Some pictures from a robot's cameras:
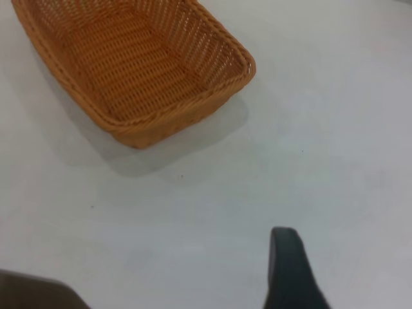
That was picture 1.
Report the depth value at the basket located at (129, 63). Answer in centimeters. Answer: 56 centimetres
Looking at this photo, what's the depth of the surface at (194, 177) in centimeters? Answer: 48 centimetres
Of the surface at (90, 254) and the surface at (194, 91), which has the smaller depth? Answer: The surface at (90, 254)
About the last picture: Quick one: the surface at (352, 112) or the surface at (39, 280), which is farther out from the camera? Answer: The surface at (352, 112)
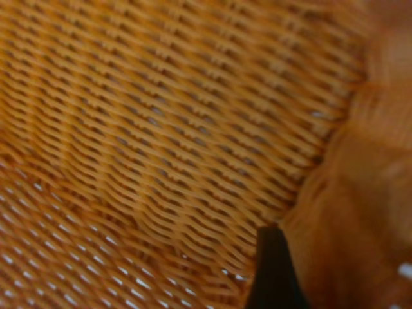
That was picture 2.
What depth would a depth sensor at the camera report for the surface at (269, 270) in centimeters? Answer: 10 centimetres
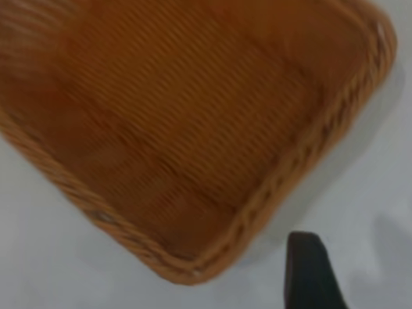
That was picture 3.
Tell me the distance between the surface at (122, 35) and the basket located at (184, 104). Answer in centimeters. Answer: 9 centimetres
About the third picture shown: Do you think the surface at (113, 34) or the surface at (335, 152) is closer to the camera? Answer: The surface at (335, 152)
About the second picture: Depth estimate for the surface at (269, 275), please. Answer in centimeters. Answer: 10 centimetres
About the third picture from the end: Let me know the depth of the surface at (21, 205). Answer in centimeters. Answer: 45 centimetres
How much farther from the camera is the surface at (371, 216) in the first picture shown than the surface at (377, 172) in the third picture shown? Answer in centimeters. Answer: 14 centimetres
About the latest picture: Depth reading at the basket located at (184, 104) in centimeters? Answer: 38 centimetres
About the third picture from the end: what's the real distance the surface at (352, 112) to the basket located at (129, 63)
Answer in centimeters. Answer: 32 centimetres
